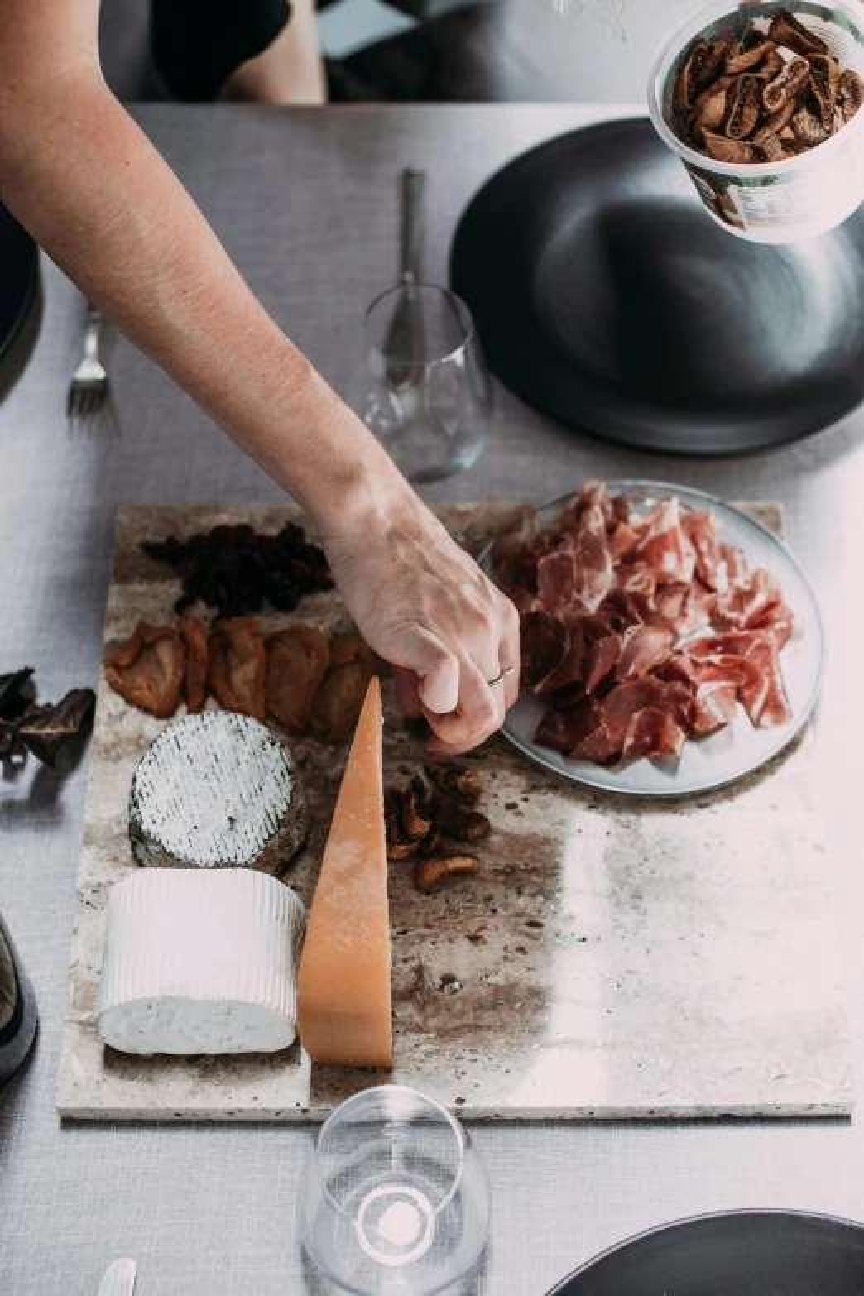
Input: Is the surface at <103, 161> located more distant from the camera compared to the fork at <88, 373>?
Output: no
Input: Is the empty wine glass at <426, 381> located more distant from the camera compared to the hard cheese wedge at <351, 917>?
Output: yes
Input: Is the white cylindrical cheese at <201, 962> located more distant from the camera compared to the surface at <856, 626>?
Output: no
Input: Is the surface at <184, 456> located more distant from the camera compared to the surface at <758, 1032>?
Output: yes
